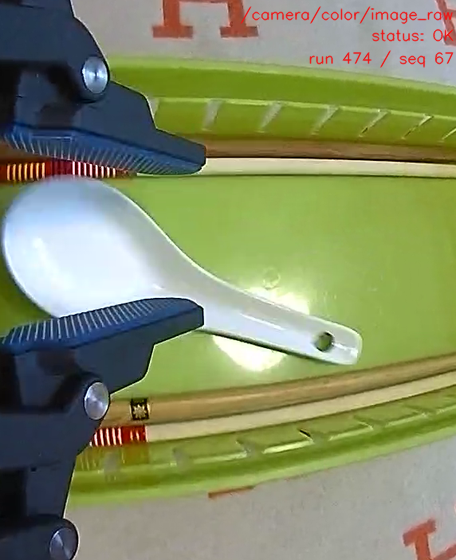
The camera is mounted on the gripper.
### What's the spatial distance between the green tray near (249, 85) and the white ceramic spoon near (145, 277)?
Around 6.7 centimetres.

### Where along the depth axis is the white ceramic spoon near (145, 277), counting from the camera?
It's about 15.3 centimetres away.

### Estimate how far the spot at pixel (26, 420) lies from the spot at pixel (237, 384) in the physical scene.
roughly 10.4 centimetres

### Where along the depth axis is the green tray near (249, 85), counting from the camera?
14.1 centimetres from the camera.

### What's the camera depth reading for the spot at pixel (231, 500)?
Its depth is about 16.1 centimetres.

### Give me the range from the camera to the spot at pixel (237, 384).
The depth is 16.6 centimetres.

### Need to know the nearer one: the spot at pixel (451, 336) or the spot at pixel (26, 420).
That would be the spot at pixel (26, 420).

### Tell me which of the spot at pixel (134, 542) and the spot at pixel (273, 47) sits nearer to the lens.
The closer one is the spot at pixel (134, 542).

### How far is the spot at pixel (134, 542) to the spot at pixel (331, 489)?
I get 7.5 centimetres.

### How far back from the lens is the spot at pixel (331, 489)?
Its depth is about 17.0 centimetres.

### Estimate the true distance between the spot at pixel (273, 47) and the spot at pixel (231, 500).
It's about 18.0 centimetres.

